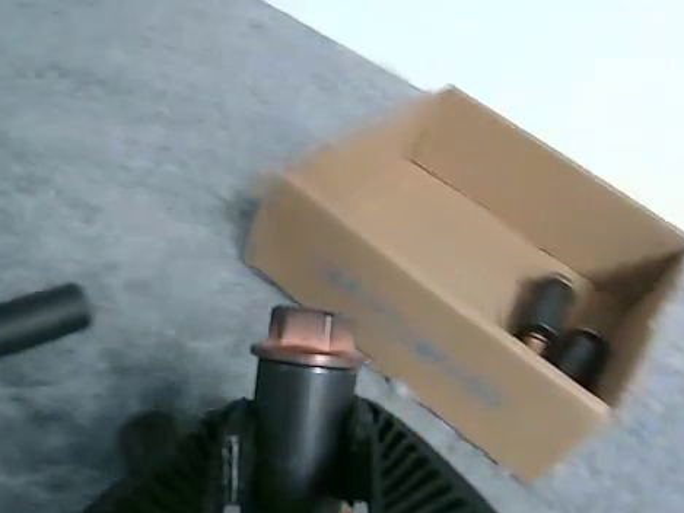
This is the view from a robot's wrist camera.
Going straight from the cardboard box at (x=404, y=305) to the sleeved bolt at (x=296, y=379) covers 129 mm.
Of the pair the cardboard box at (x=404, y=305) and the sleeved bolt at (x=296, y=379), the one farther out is the cardboard box.
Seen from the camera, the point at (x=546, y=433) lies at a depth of 230 mm.
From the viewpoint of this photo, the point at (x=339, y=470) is 120 mm away.
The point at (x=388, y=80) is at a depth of 467 mm.
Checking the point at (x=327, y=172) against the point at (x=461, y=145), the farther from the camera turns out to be the point at (x=461, y=145).
